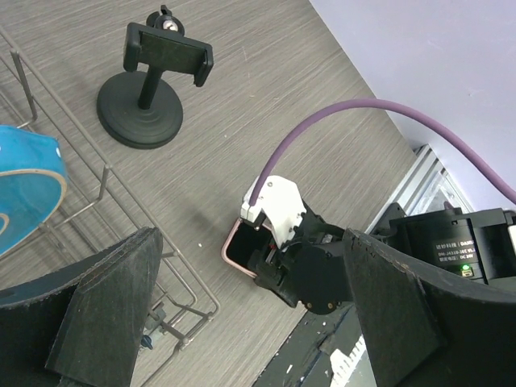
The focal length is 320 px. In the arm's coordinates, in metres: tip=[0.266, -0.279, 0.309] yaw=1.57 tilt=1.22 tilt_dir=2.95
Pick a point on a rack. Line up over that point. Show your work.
Rack: pixel (101, 210)
Going straight down, the gripper lands at: (149, 270)
Gap right in the picture: about -0.064 m
Gap up in the picture: about 0.071 m
Picture right, in the arm's axes = (cos(yaw), sin(yaw)) = (cos(1.57), sin(1.57)) = (0.001, 1.000)
Picture up, in the arm's axes = (-sin(yaw), cos(yaw)) = (-1.000, 0.001)
Move = gap right * picture right + gap up * picture up = -0.064 * (0.001, 1.000) + 0.071 * (-1.000, 0.001) = (-0.071, -0.064) m
Goal = tip + move = (0.266, -0.279) + (-0.071, -0.064) = (0.195, -0.343) m
Distance to move = sqrt((-0.071)^2 + (-0.064)^2) = 0.096 m
Already lined up (within 0.02 m)? 0.096 >= 0.02, so no
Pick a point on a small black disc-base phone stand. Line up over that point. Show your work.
Small black disc-base phone stand: pixel (139, 108)
Going straight down, the gripper lands at: (149, 270)
Gap right in the picture: about -0.036 m
Gap up in the picture: about 0.207 m
Picture right, in the arm's axes = (cos(yaw), sin(yaw)) = (cos(1.57), sin(1.57)) = (0.001, 1.000)
Picture up, in the arm's axes = (-sin(yaw), cos(yaw)) = (-1.000, 0.001)
Move = gap right * picture right + gap up * picture up = -0.036 * (0.001, 1.000) + 0.207 * (-1.000, 0.001) = (-0.207, -0.036) m
Goal = tip + move = (0.266, -0.279) + (-0.207, -0.036) = (0.059, -0.315) m
Distance to move = sqrt((-0.207)^2 + (-0.036)^2) = 0.210 m
Already lined up (within 0.02 m)? 0.210 >= 0.02, so no
